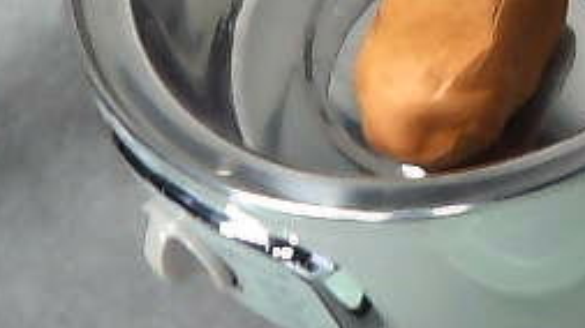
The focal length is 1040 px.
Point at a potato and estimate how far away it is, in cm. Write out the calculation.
Position in the image: (463, 40)
Edges: (381, 4), (542, 75)
Size in the image = sqrt((542 - 381)**2 + (75 - 4)**2) = 176 px
Real size ~ 5.9 cm
Depth = focal length * real size / size in the image = 1040 * 5.9 / 176 = 34.9 cm
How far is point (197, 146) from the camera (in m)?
0.304
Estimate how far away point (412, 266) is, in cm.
28.8
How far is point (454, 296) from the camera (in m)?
0.301
